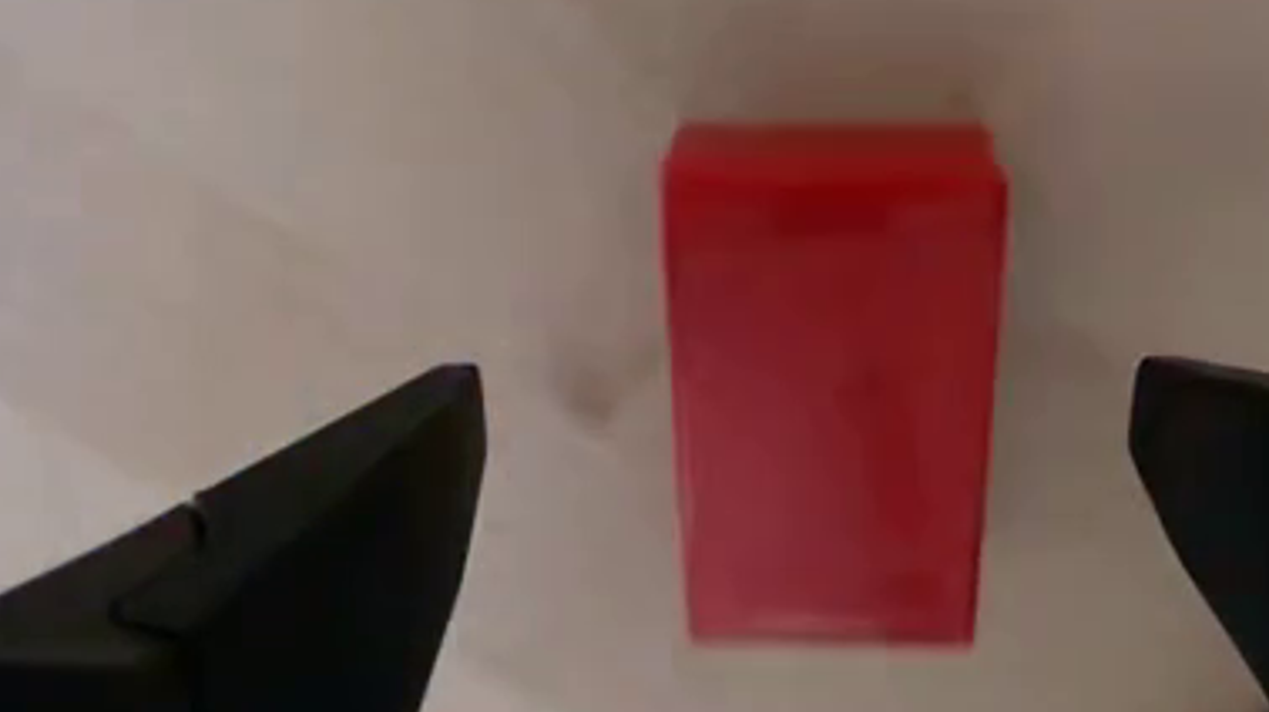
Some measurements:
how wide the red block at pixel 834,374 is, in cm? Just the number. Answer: 3.4
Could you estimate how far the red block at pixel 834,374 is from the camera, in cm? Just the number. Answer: 11.6
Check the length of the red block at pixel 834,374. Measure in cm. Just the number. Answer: 6.1
